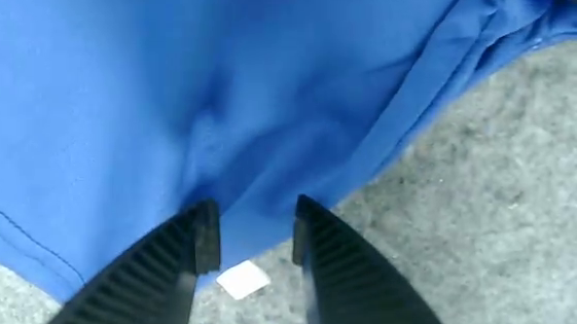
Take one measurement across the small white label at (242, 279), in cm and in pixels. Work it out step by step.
Physical size ≈ 1.7 cm
Edge pixels: (225, 289), (261, 269)
Size in the image = sqrt((261 - 225)^2 + (289 - 269)^2) = 41 px
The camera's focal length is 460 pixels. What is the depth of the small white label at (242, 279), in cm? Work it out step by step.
Depth = focal length * physical size / size in the image = 460 * 1.7 / 41 = 19.1 cm
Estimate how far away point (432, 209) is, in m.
0.173
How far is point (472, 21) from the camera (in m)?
0.122
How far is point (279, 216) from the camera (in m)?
0.148
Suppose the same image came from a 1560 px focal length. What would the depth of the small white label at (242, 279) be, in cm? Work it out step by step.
Depth = focal length * physical size / size in the image = 1560 * 1.7 / 41 = 64.7 cm
